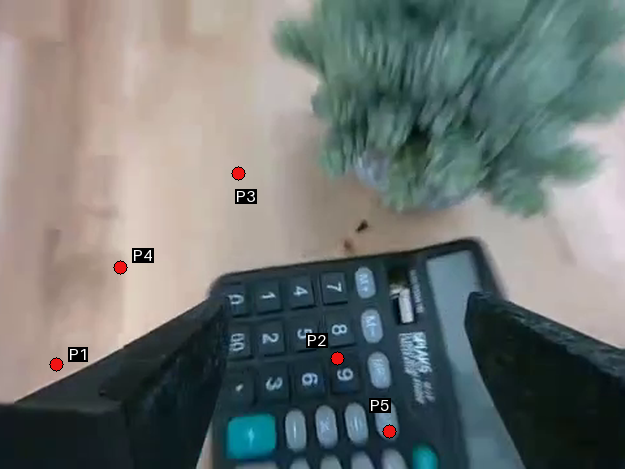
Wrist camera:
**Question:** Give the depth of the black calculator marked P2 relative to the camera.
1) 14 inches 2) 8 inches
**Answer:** 2)

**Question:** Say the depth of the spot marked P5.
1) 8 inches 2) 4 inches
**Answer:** 1)

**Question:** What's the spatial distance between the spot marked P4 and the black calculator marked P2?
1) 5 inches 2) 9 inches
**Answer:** 1)

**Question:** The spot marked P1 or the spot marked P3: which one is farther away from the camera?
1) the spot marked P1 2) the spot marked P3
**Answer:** 2)

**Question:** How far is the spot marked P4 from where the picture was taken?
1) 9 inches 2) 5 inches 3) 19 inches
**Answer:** 1)

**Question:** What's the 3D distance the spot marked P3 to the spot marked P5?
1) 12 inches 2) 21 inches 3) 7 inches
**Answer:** 3)

